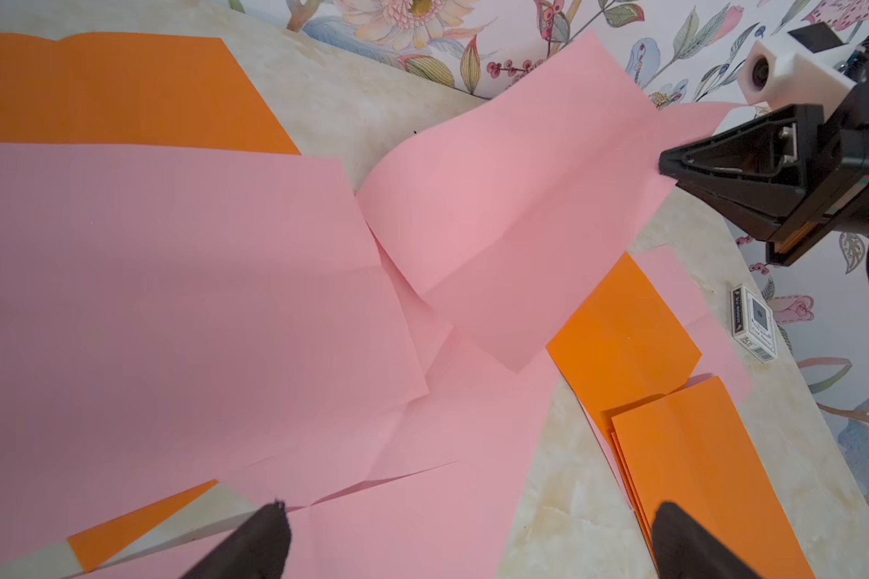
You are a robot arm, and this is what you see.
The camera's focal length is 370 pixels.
Which direction and how far sideways to align the fingertips with the creased orange sheet at pixel (692, 463)?
[A] 21.7cm to the right
[B] 21.7cm to the left
A
Does the pink paper at pixel (179, 331) sit on the left-hand side of the gripper in this picture?
[A] Yes
[B] No
A
Range to the creased orange sheet at pixel (692, 463)?
[A] 71.5cm
[B] 274.8cm
[C] 36.5cm
[D] 140.2cm
C
